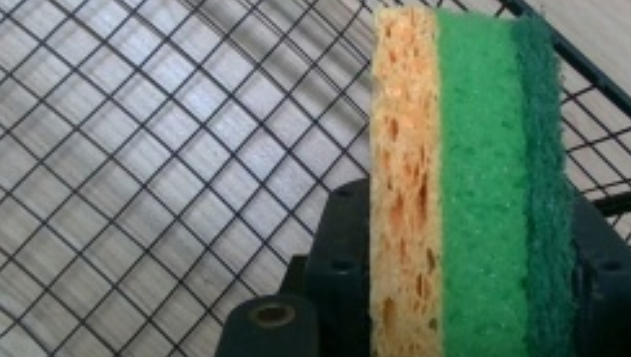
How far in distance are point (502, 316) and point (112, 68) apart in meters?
0.153

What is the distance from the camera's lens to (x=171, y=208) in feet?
0.580

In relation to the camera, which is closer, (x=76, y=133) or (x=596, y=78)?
(x=596, y=78)

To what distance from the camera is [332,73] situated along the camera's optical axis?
0.185m

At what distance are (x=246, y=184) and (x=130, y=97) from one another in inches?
1.74

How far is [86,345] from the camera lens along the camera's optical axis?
0.558 feet

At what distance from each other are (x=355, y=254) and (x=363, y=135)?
0.344ft

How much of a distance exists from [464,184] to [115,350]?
0.440 ft

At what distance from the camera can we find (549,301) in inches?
2.62

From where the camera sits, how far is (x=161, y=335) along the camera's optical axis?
171mm

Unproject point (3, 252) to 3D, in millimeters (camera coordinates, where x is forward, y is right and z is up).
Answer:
(174, -86, -21)

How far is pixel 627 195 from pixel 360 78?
8.9 centimetres

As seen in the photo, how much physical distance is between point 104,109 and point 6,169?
1.25 inches

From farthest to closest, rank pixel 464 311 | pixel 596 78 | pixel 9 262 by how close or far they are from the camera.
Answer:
1. pixel 9 262
2. pixel 596 78
3. pixel 464 311

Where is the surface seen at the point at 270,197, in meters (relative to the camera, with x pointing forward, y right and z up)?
(0.178, -0.013, -0.006)

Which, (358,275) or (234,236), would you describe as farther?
(234,236)

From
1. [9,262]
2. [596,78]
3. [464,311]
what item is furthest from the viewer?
[9,262]

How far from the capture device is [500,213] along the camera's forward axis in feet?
0.225

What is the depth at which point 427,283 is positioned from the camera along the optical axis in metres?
0.068

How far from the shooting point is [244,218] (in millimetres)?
177

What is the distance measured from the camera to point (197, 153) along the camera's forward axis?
0.180 metres

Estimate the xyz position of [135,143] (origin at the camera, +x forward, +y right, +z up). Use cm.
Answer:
(18.0, -5.3, 1.0)
